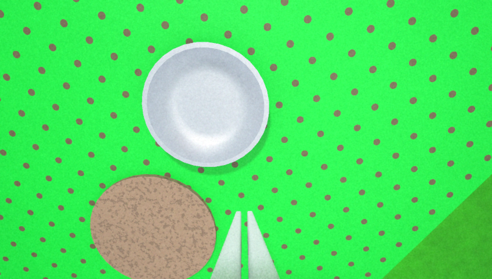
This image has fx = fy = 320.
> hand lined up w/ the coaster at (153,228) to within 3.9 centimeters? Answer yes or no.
no
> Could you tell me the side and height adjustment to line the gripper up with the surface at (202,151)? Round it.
left 3 centimeters, up 1 centimeter
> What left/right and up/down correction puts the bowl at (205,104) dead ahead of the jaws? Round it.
left 3 centimeters, up 4 centimeters
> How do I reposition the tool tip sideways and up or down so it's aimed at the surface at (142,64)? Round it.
left 7 centimeters, up 7 centimeters
